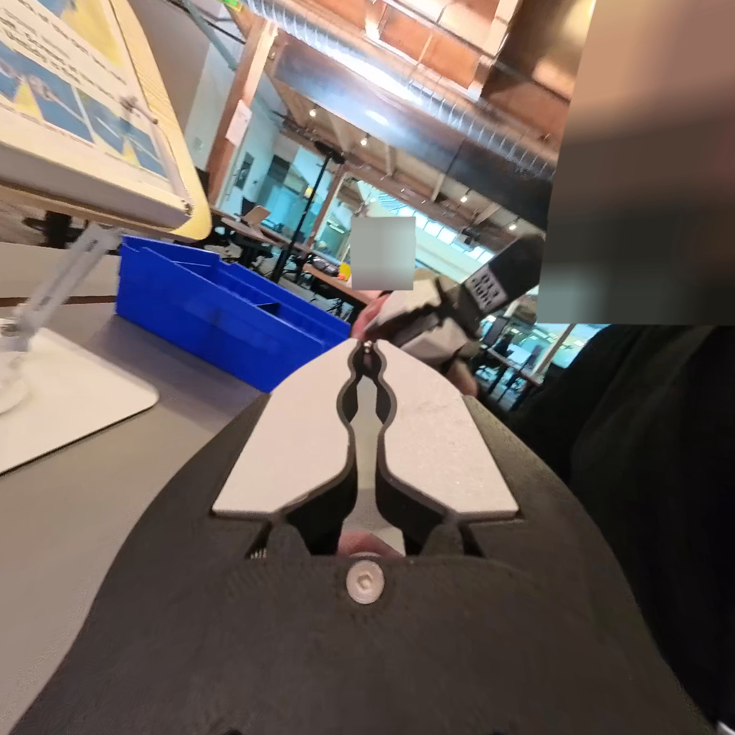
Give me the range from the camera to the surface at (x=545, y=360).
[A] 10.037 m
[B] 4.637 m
[B] 4.637 m

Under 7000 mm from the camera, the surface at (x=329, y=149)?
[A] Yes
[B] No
[A] Yes

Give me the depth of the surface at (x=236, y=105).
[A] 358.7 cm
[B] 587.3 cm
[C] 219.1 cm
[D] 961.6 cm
[A] 358.7 cm

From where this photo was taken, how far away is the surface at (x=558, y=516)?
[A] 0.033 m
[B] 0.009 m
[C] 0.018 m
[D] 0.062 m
[D] 0.062 m

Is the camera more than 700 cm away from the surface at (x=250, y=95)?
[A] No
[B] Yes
[A] No

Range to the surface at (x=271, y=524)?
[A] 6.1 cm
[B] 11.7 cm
[A] 6.1 cm

